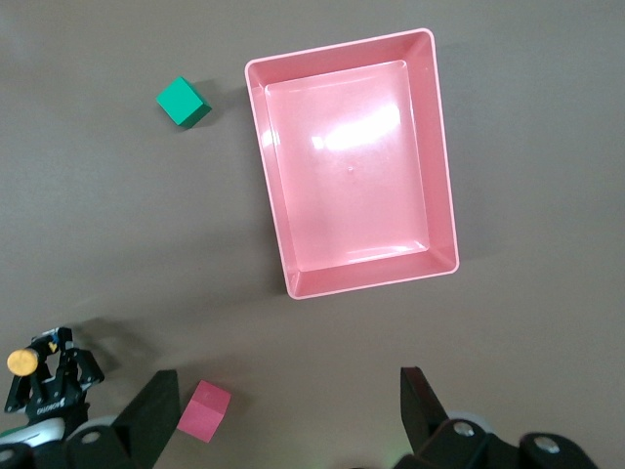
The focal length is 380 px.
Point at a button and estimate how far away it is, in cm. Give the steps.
Location: (20, 360)
Edge pixels: (22, 349), (22, 376)
Span in the image = 376 − 349 = 27 px
Real span ≈ 3.6 cm
Depth = focal length × real span / span in the image = 380 × 3.6 / 27 = 50.7 cm
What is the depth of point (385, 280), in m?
0.535
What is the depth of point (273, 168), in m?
0.553
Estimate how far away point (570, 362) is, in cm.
65.8
